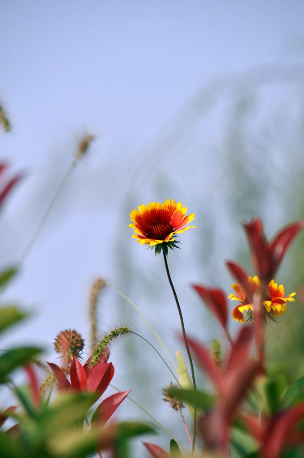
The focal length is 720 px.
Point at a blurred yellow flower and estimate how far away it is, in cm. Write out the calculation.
Pixel: (268, 302)
Endpoints: (228, 298), (293, 298)
Apparent size = 293 - 228 = 65 px
Real size ≈ 5.8 cm
Distance from the camera = focal length × real size / apparent size = 720 × 5.8 / 65 = 64.2 cm
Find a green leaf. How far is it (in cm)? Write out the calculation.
Pixel: (184, 378)
Endpoints: (178, 350), (192, 418)
Apparent size = √((192 - 178)² + (418 - 350)²) = 69 px
Real size ≈ 5.9 cm
Distance from the camera = focal length × real size / apparent size = 720 × 5.9 / 69 = 61.6 cm
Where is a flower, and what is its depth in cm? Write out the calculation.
Pixel: (159, 223)
Endpoints: (129, 226), (194, 215)
Apparent size = √((194 - 129)² + (226 - 215)²) = 66 px
Real size ≈ 6.9 cm
Distance from the camera = focal length × real size / apparent size = 720 × 6.9 / 66 = 75.3 cm
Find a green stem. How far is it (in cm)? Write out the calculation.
Pixel: (148, 324)
Endpoints: (108, 283), (177, 373)
Apparent size = √((177 - 108)² + (373 - 283)²) = 113 px
Real size ≈ 10.9 cm
Distance from the camera = focal length × real size / apparent size = 720 × 10.9 / 113 = 69.5 cm
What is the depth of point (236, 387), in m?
0.42
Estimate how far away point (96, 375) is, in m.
0.57
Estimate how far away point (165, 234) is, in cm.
74.2
